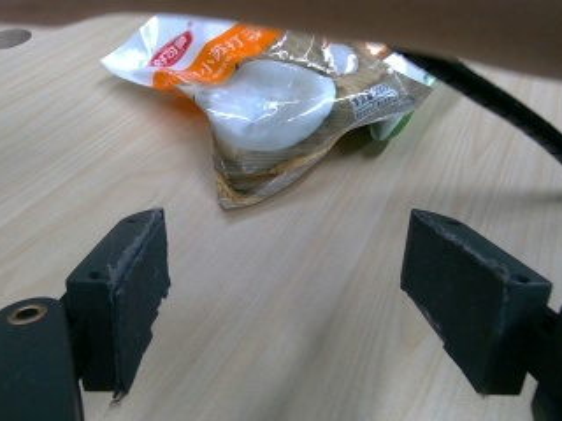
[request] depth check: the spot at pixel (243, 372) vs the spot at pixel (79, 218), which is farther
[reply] The spot at pixel (79, 218).
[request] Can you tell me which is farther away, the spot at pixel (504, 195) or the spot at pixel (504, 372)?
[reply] The spot at pixel (504, 195).
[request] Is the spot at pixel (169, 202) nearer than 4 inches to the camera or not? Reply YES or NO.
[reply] NO.
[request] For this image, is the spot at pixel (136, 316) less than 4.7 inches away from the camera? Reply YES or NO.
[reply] YES.
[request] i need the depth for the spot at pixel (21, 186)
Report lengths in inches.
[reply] 9.2 inches.
